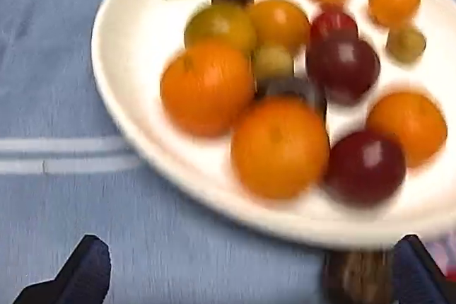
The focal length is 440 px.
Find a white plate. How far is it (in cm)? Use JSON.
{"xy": [141, 62], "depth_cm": 23.5}
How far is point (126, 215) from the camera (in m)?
0.189
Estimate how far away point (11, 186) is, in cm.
18.7
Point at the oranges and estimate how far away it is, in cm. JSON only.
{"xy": [279, 147], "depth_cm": 17.3}
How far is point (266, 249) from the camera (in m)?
0.187
